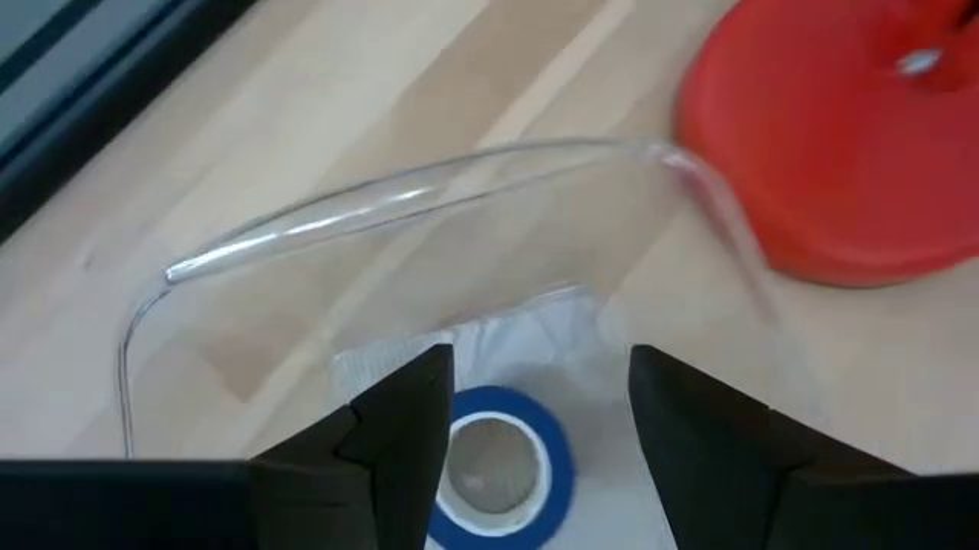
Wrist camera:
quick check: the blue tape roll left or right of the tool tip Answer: left
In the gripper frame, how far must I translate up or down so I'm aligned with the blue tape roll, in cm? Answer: down 5.5
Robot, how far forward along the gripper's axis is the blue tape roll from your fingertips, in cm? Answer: 7.0
